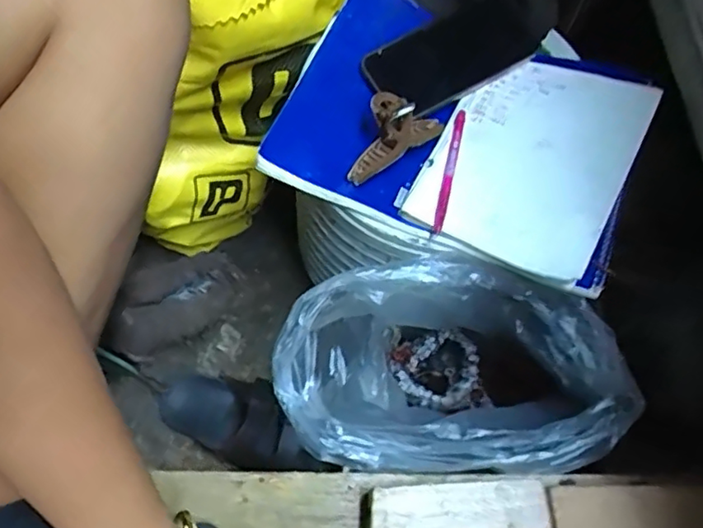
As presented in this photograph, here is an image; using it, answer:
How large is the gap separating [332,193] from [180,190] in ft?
0.798

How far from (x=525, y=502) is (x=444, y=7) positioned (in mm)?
447

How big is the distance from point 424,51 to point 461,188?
0.430 feet

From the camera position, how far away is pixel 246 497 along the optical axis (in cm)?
45.5

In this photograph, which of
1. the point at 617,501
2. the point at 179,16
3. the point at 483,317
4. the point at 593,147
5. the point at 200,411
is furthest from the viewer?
the point at 200,411

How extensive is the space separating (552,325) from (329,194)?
0.779 ft

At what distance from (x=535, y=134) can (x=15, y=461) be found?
466 mm

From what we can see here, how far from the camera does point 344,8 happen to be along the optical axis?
1.859 feet

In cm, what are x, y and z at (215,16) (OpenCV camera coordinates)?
(-10.3, -18.8, 45.9)

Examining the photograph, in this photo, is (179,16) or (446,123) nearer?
(179,16)

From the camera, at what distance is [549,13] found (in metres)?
0.557

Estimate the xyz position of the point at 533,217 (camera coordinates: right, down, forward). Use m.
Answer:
(0.161, -0.041, 0.553)

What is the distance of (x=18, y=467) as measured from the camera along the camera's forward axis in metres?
0.271

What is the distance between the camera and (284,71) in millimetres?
581

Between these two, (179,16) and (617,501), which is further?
(617,501)

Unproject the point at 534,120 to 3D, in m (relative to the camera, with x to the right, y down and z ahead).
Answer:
(0.163, -0.128, 0.558)

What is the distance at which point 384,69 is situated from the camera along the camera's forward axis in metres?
0.557

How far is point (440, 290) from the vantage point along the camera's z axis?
1.664 feet

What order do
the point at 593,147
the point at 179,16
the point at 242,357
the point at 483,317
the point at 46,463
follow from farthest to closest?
1. the point at 242,357
2. the point at 483,317
3. the point at 593,147
4. the point at 179,16
5. the point at 46,463

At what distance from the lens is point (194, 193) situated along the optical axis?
2.223 feet

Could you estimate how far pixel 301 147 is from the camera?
0.532m

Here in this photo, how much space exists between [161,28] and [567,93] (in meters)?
0.400

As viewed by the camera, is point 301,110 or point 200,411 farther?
point 200,411
